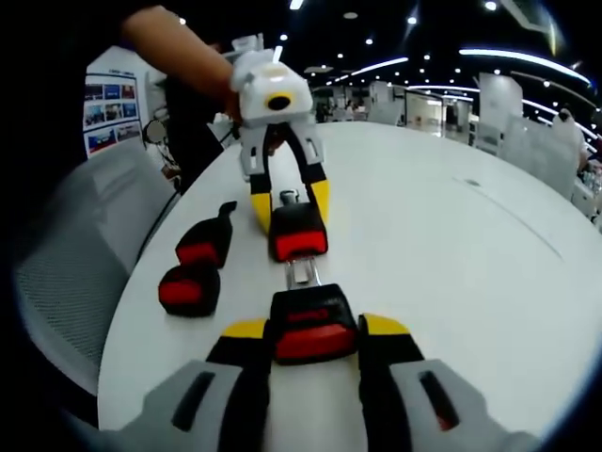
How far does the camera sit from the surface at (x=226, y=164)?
59.9 centimeters
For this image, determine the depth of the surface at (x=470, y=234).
17.9 centimeters
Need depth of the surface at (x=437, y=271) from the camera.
14.7 centimeters
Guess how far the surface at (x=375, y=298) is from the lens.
13.8 centimeters
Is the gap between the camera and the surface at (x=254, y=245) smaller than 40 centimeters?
Yes
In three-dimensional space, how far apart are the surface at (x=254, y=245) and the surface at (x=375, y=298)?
13.6 centimeters
